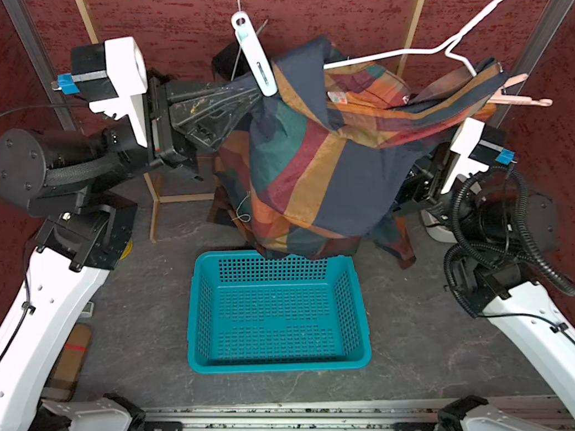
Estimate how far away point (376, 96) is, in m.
0.429
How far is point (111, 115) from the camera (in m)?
0.337
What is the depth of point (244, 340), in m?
0.880
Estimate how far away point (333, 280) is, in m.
0.938
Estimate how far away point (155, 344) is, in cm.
87.7
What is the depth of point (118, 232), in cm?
40.7
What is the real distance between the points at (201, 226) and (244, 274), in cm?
20.8
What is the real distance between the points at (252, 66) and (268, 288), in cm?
71.7
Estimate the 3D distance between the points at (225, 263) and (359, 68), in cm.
62.1
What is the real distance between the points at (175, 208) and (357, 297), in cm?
55.1
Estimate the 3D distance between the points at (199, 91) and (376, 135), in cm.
18.4
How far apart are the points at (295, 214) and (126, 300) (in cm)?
65.8
